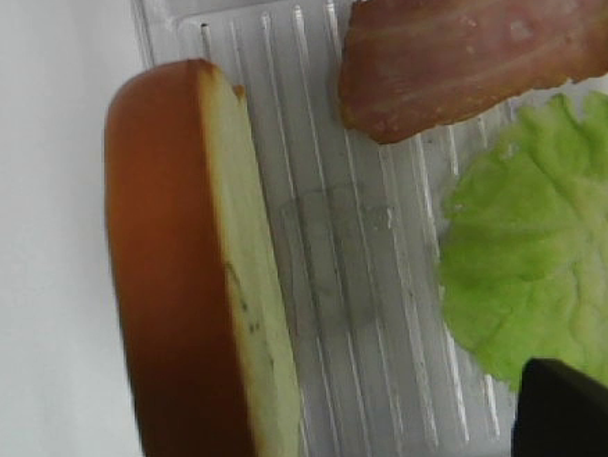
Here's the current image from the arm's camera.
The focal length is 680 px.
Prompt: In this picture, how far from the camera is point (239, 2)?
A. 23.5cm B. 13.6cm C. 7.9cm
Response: A

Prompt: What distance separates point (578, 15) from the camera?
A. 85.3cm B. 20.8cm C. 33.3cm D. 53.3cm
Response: B

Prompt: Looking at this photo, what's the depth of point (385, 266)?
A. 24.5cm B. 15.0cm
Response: A

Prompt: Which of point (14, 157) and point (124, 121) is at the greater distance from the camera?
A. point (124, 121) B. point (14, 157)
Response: B

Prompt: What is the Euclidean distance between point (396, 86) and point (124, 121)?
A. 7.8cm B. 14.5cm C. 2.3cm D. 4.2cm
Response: B

